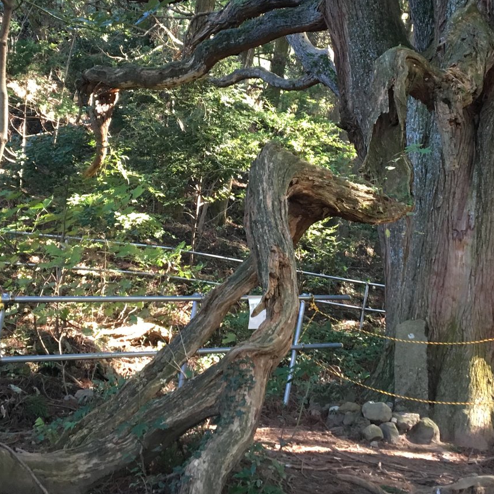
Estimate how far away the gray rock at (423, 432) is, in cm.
664.8
